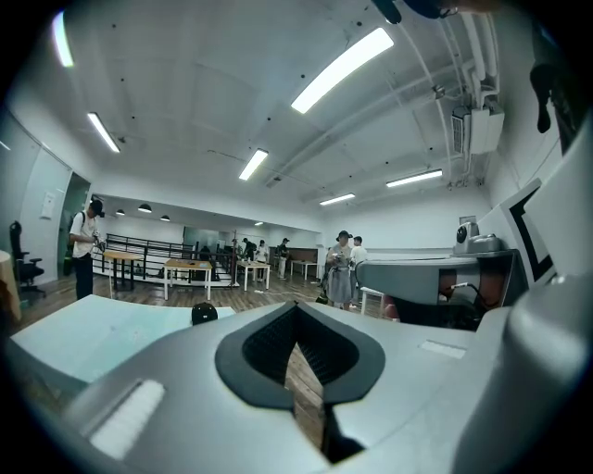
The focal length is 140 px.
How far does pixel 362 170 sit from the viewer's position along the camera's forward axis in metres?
3.223

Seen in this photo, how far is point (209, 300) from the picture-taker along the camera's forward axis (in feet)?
8.399

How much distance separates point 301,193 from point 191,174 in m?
3.611

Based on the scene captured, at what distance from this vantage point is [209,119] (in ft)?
6.722

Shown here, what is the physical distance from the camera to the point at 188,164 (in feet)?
10.171

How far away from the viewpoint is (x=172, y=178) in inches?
113.42

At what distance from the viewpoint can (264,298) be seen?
319.3 centimetres

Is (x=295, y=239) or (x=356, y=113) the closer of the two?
(x=356, y=113)

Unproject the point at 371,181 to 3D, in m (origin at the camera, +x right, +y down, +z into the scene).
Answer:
(2.132, -1.452, 3.466)

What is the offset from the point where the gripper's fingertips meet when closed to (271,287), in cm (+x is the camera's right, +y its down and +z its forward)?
(-71.3, 163.9, 410.8)

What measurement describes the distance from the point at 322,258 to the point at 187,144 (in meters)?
5.978

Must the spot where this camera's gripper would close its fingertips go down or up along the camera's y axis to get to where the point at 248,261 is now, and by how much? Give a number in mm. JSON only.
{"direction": "down", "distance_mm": 767}

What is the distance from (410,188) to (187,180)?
613.3 centimetres

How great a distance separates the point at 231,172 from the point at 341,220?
424.3 centimetres

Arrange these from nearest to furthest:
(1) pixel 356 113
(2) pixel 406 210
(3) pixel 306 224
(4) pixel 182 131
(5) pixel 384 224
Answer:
1. (1) pixel 356 113
2. (4) pixel 182 131
3. (2) pixel 406 210
4. (5) pixel 384 224
5. (3) pixel 306 224

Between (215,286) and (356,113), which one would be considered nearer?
(356,113)

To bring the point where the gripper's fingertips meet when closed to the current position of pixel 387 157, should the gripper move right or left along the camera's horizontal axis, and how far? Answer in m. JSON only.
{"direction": "right", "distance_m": 2.082}

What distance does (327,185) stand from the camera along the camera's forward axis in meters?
4.260

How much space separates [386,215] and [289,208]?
3.343 meters

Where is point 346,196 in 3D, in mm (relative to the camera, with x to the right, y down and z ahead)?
(1454, -1033, 3651)

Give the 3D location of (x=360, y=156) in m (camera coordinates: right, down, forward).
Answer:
(1.503, -1.746, 2.748)

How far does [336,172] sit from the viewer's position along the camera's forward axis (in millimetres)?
3503

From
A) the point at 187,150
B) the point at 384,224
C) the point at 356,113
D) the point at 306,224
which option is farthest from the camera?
the point at 306,224

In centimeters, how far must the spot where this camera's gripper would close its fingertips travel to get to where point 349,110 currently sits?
281.4

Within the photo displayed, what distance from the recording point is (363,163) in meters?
2.937

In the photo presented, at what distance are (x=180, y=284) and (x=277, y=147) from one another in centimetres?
416.5
